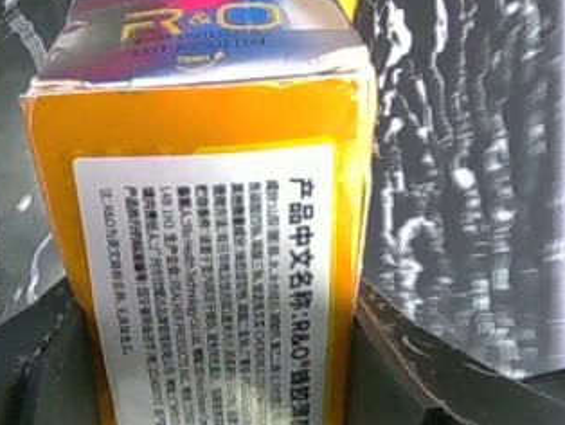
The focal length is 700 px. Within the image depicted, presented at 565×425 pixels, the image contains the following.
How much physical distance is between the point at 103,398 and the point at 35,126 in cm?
4.9

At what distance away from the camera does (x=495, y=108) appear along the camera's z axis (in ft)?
1.922

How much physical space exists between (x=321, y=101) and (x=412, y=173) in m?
0.425

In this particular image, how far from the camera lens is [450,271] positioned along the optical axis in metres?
0.564

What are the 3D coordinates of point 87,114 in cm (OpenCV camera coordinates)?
(-2.6, -1.3, 9.1)

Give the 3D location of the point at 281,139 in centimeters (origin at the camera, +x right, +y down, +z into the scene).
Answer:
(0.0, -1.0, 9.6)

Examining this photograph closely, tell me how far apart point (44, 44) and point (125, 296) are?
0.732 ft

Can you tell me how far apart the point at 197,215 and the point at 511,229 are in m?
0.573

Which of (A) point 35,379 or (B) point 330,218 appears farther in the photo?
(B) point 330,218

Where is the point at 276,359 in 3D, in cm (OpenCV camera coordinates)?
(-0.1, 2.4, 11.6)

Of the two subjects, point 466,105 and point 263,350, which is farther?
point 466,105

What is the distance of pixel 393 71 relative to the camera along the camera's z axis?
48.0 cm

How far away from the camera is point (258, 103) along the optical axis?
93 millimetres

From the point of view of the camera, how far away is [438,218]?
542mm

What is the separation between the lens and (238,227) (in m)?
0.102

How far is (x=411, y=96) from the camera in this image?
49.8 cm

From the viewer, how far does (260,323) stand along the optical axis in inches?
4.39

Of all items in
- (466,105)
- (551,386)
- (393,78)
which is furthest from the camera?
(466,105)

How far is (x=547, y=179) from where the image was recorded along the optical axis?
0.671 meters

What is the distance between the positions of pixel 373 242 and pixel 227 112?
40.0 centimetres

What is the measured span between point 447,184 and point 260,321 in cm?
45.6

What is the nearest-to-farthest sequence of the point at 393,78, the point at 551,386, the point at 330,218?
the point at 330,218 < the point at 551,386 < the point at 393,78

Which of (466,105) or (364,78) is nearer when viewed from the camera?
(364,78)
